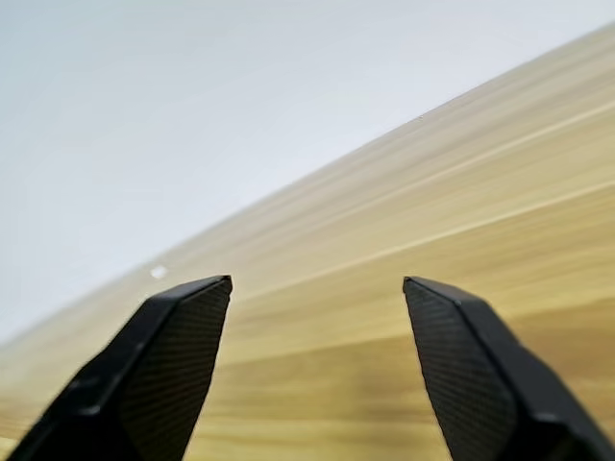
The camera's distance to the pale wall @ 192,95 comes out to twenty-one inches.
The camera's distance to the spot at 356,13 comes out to seventeen inches.
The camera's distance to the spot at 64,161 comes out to twenty-five inches.
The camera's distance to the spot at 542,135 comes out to ten inches.
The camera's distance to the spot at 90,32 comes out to twenty inches.
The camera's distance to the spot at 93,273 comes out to thirty inches.
